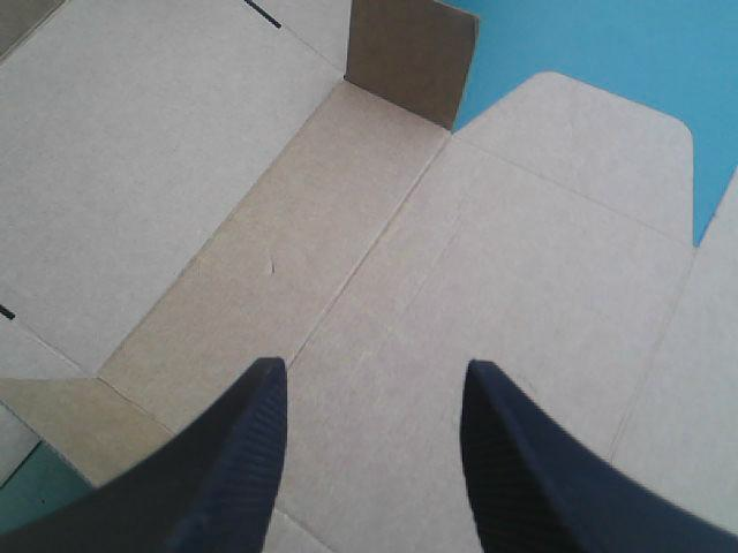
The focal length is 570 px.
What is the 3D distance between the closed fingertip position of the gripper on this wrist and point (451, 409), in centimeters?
22.9

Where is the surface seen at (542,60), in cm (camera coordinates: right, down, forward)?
(14.3, -15.5, 46.8)

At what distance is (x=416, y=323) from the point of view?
0.364 metres

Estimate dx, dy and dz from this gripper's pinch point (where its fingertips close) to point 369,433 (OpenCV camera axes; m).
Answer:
(0.000, 0.075, 0.210)

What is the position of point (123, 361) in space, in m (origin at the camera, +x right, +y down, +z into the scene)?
(-0.154, 0.071, 0.363)

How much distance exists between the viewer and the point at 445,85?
40.7 centimetres

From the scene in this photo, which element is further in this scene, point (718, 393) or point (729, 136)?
point (729, 136)

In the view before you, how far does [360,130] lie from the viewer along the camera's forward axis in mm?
440

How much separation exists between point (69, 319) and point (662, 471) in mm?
372

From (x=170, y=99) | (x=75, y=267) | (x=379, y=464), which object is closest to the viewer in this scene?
(x=379, y=464)

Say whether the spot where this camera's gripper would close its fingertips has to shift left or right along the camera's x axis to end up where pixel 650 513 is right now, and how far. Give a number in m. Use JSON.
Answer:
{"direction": "right", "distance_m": 0.032}

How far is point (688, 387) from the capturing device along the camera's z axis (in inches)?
13.37

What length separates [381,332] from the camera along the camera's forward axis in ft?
1.186

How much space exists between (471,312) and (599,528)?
0.304m

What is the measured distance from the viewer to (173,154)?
440 mm

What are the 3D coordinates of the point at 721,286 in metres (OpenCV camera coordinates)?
(0.227, 0.024, 0.369)

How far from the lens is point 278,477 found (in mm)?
115

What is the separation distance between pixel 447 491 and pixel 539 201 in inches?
8.07

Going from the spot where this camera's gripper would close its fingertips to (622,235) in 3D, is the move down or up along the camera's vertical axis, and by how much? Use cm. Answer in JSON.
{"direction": "up", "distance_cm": 4.2}

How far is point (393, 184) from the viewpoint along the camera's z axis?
415 mm

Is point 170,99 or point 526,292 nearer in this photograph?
point 526,292

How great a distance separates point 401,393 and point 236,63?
0.309m

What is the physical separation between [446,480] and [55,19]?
50.8 cm

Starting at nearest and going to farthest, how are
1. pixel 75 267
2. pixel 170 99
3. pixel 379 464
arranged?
1. pixel 379 464
2. pixel 75 267
3. pixel 170 99

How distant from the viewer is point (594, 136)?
43.0 cm

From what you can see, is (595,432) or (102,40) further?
(102,40)

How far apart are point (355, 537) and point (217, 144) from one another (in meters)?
0.293
